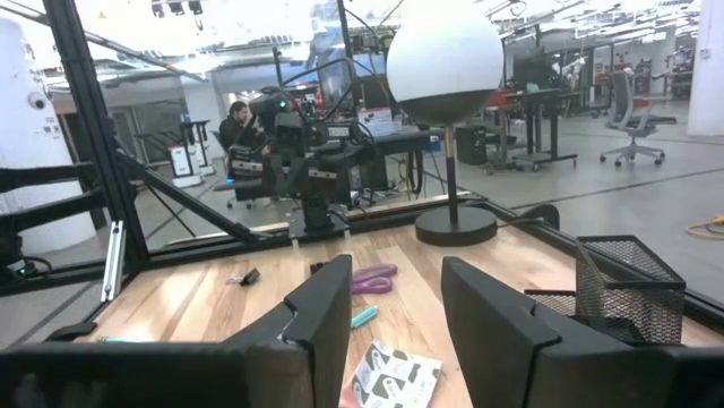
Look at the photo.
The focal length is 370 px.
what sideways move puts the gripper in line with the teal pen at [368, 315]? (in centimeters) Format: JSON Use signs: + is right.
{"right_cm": -0.6}
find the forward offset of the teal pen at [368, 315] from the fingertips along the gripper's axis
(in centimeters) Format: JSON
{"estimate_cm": 28.9}
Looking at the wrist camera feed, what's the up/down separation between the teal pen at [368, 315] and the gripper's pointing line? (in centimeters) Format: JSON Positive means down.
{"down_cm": 23.5}
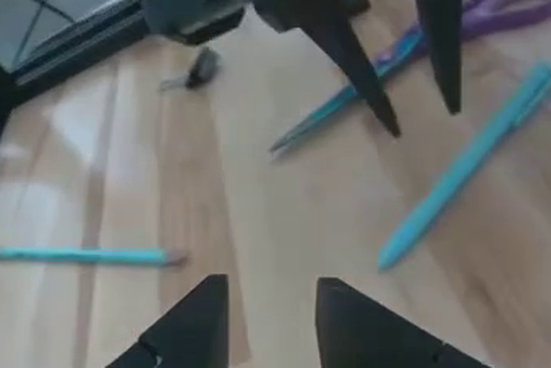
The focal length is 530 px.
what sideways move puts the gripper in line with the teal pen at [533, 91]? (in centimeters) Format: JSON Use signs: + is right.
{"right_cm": 13.6}
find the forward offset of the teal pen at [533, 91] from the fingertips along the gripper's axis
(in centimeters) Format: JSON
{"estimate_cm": 15.7}
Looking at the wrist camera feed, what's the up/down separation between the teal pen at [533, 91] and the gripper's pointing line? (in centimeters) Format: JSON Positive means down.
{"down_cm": -2.0}
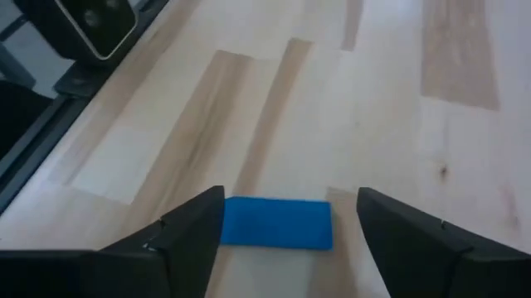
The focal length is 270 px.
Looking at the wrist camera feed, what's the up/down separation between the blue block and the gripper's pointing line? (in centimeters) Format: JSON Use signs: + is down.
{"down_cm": 1.5}
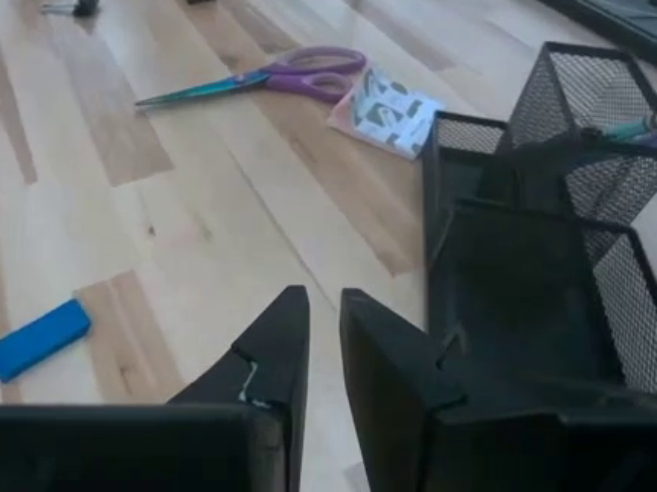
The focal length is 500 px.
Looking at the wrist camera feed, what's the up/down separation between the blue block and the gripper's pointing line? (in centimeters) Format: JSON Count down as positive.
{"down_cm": 8.9}
